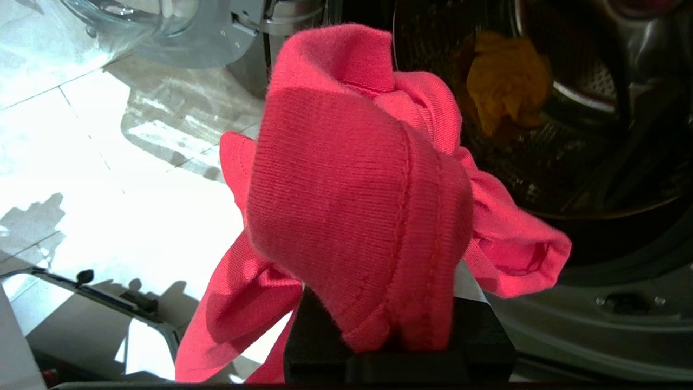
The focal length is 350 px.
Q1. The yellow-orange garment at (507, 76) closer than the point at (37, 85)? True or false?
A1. true

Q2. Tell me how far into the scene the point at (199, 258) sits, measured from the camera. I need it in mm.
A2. 824 mm from the camera.

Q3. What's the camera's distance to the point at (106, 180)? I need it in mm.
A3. 828 mm or so.

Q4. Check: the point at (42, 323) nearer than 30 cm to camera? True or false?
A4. false

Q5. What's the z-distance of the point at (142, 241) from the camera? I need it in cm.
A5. 80.9 cm.

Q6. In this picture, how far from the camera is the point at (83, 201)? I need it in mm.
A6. It's about 806 mm away.

